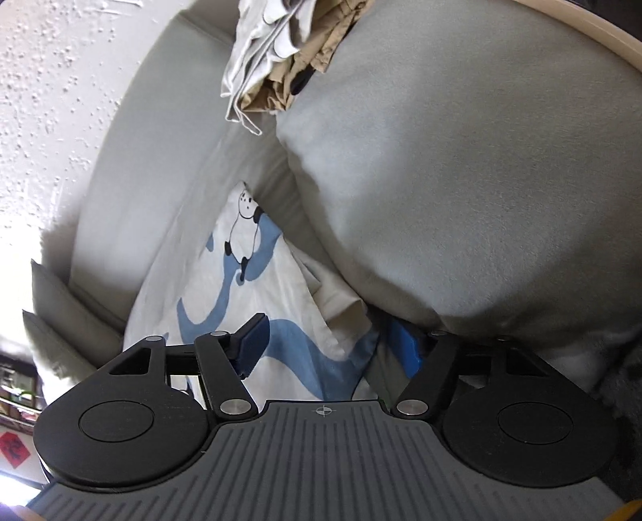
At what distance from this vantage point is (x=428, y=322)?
121 millimetres

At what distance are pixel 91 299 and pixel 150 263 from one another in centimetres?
35.0

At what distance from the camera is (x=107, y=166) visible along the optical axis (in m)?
0.548

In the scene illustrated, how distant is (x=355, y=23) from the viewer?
0.187 meters

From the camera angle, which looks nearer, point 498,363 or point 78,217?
point 498,363

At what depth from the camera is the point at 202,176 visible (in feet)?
1.667

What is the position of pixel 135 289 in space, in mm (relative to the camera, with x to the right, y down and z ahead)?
(-594, 91, 763)

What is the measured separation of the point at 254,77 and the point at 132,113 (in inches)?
18.42

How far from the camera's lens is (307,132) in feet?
0.738

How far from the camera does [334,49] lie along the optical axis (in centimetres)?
20.5

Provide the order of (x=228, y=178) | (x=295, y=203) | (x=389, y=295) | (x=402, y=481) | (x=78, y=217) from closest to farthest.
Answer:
(x=402, y=481) → (x=389, y=295) → (x=295, y=203) → (x=228, y=178) → (x=78, y=217)

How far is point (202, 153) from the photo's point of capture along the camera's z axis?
56.9 centimetres

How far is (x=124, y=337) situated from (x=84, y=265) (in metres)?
0.267

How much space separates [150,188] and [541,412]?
750 mm

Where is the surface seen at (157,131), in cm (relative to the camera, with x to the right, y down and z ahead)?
(-37.5, -27.7, 52.3)

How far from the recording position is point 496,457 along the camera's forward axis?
40 millimetres

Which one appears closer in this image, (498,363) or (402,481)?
(402,481)

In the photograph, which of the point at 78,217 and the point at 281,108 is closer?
the point at 281,108

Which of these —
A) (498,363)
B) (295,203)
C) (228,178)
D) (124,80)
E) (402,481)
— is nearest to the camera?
(402,481)

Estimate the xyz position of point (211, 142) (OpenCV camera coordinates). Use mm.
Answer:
(-250, -246, 557)

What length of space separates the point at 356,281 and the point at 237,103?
0.762 ft

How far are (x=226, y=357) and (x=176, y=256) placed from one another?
0.462 meters

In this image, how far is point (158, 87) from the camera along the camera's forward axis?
18.53 inches
